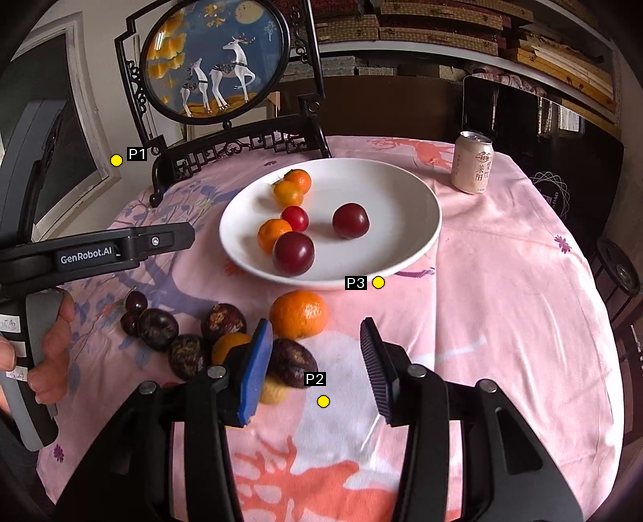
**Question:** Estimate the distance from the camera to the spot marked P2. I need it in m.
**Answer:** 0.155m

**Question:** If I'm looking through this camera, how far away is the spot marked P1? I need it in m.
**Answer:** 0.897m

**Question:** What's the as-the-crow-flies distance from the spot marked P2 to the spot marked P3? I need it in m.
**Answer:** 0.116m

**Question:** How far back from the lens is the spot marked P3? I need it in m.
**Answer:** 0.223m

